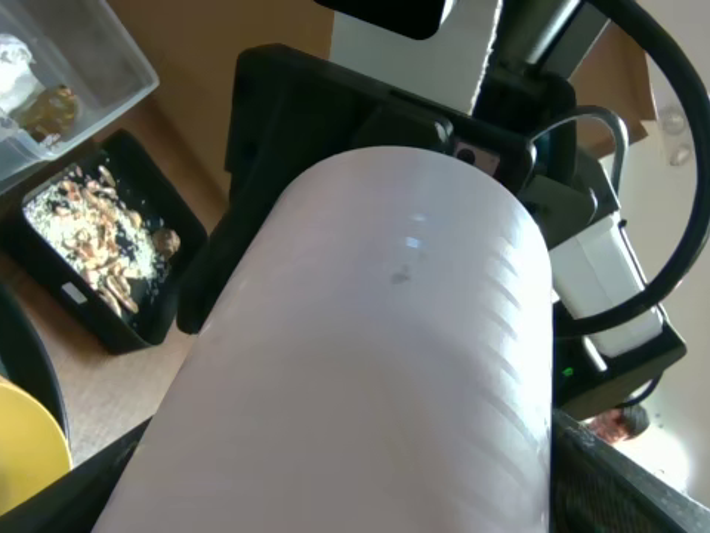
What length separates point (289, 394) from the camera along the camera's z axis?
65 mm

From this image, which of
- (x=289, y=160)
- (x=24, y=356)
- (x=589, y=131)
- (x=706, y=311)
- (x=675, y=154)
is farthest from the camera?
(x=706, y=311)

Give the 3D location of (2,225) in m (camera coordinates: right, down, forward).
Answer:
(-0.307, -0.035, 0.416)

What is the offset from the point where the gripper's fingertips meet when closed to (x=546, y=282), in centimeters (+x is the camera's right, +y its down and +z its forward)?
(4.1, -3.1, 0.5)

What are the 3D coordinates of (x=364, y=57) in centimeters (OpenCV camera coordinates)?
(0.3, -6.6, 15.1)

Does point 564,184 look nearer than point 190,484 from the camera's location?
No

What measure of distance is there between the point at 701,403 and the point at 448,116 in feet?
13.398

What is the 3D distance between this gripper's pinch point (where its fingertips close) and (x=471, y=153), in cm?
9.6

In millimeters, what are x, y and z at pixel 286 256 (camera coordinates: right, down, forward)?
(-12, -2, 87)

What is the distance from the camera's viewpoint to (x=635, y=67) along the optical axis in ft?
2.819

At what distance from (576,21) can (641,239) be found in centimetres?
316.6

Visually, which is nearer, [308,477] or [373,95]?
[308,477]

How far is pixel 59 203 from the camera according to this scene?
1.647 feet

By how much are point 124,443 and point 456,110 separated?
0.128 metres

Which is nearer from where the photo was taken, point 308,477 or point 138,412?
point 308,477

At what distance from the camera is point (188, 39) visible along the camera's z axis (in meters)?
0.729

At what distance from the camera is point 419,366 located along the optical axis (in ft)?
0.219

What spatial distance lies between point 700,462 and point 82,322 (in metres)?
4.299

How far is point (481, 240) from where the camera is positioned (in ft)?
0.295

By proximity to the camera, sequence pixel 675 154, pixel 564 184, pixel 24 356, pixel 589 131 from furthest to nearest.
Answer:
pixel 675 154
pixel 589 131
pixel 24 356
pixel 564 184

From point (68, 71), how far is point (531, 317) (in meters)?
0.702

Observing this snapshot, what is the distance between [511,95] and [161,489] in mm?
216

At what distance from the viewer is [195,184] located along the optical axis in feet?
2.552

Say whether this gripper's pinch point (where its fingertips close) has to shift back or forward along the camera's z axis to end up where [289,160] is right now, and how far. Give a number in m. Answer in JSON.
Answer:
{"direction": "forward", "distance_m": 0.038}

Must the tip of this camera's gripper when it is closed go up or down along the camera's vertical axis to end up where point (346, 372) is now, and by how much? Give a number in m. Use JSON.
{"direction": "up", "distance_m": 0.020}

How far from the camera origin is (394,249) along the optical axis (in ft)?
0.271

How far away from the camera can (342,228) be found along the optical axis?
0.087 metres
